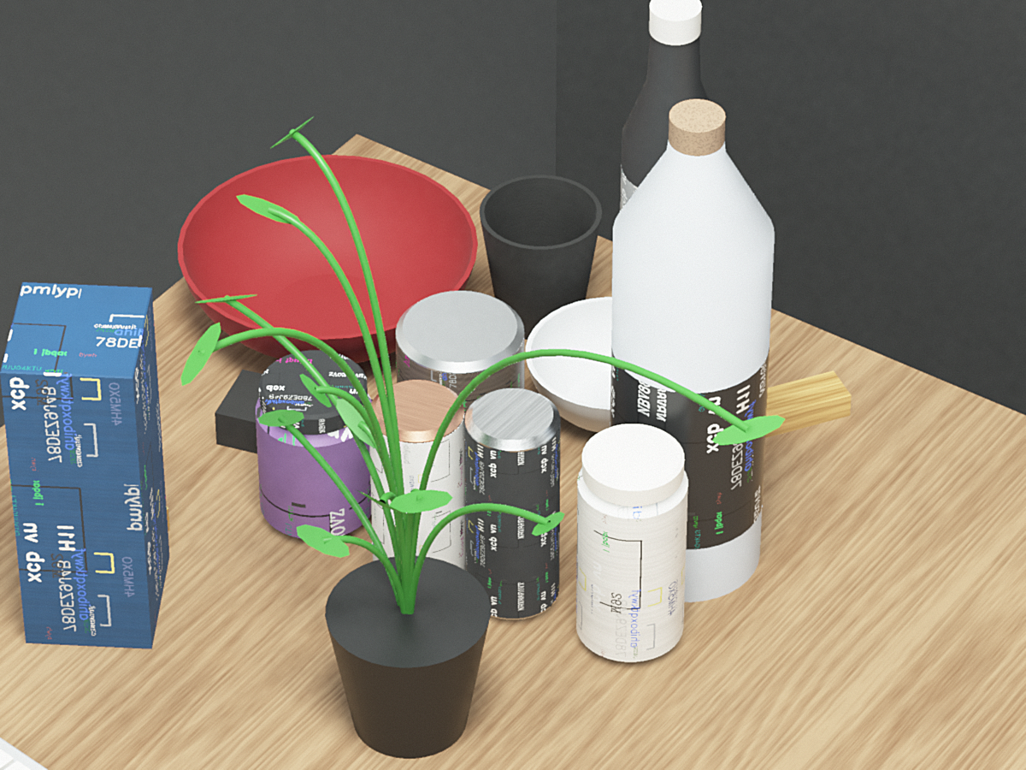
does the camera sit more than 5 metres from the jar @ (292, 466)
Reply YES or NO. NO
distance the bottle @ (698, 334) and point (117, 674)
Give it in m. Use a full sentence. Measured in 3D, the distance from the bottle @ (698, 334) to point (117, 674) is 0.38 metres.
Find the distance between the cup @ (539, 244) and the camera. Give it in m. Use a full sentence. Seen from the camera, the cup @ (539, 244) lies at a depth of 2.78 metres.
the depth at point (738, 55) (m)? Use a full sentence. The depth of point (738, 55) is 3.03 metres.
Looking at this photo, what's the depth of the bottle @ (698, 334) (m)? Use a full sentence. From the viewpoint of this photo, the bottle @ (698, 334) is 2.45 metres away.
